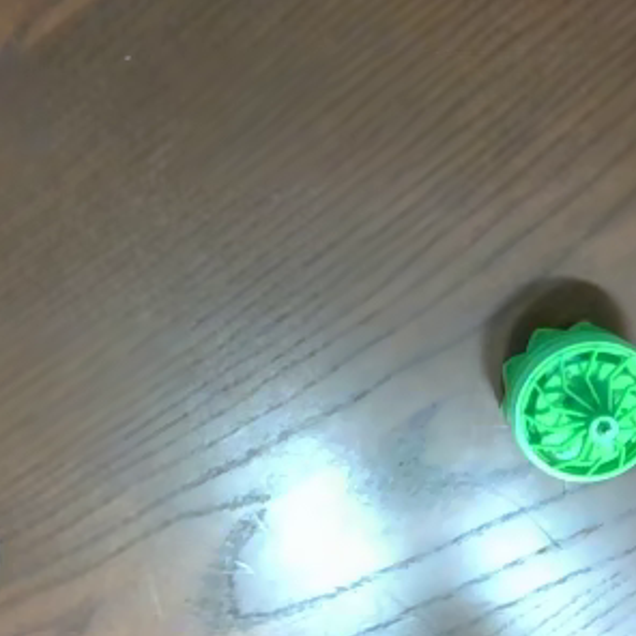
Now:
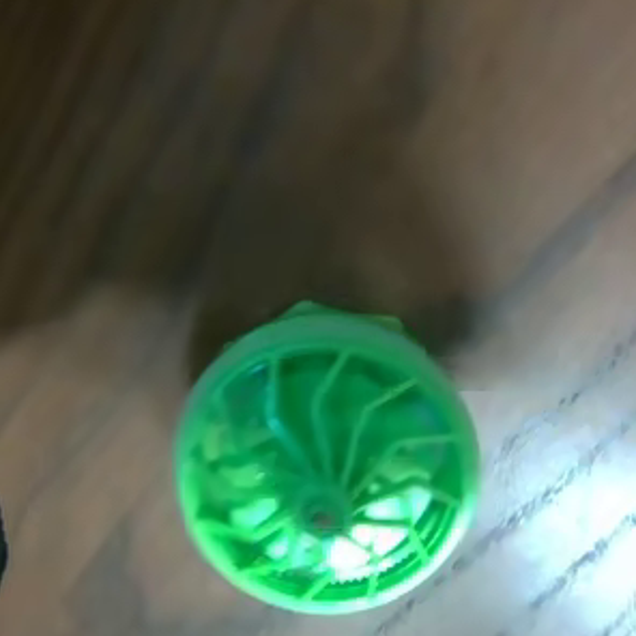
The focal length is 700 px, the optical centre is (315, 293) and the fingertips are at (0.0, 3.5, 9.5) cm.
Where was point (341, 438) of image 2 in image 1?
[604, 392]
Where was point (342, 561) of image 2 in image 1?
[605, 452]
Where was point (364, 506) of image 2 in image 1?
[618, 422]
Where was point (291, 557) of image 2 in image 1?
[579, 456]
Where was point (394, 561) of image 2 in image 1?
[629, 446]
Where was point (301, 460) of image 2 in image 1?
[587, 405]
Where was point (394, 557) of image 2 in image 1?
[629, 444]
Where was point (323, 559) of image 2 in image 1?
[590, 448]
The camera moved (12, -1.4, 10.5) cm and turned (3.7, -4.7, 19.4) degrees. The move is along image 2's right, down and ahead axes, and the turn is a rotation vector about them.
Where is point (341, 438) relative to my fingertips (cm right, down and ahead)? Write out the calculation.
Match in image 1: (604, 392)
Lens distortion: small
With the camera's turn undone = (604, 392) rotated by (-3.7, 4.7, -19.4) degrees = (700, 326)
Parallax in x = 700 - 341 = 359 px
Pixels from centre = 700 - 315 = 385 px
Depth = (focal length · move right - pixels from centre · move ahead) / parallax = (700 · 12 - 385 · 10.5) / 359 = (8400 - 4042.5) / 359 = 4357.5 / 359 = 12.1 cm
Right of the camera = (x - centre x) · depth / focal length = (341 - 315) · 12.1 / 700 = 0.4 cm
Down from the camera = (y - centre y) · depth / focal length = (438 - 293) · 12.1 / 700 = 2.5 cm
Offset = (right, down, depth) - fingertips = (0.4, 2.5, 12.1) - (0.0, 3.5, 9.5) = (0.4, -1.0, 2.6) cm
Between the fingers? no
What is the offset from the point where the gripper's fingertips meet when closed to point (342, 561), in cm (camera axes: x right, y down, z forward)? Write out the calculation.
Match in image 1: (605, 452)
Lens distortion: small
With the camera's turn undone = (605, 452) rotated by (-3.7, 4.7, -19.4) degrees = (725, 385)
Parallax in x = 725 - 342 = 383 px
Pixels from centre = 725 - 315 = 410 px
Depth = (focal length · move right - pixels from centre · move ahead) / parallax = (700 · 12 - 410 · 10.5) / 383 = (8400 - 4305) / 383 = 4095 / 383 = 10.7 cm
Right of the camera = (x - centre x) · depth / focal length = (342 - 315) · 10.7 / 700 = 0.4 cm
Down from the camera = (y - centre y) · depth / focal length = (561 - 293) · 10.7 / 700 = 4.1 cm
Offset = (right, down, depth) - fingertips = (0.4, 4.1, 10.7) - (0.0, 3.5, 9.5) = (0.4, 0.6, 1.2) cm
Between the fingers? maybe
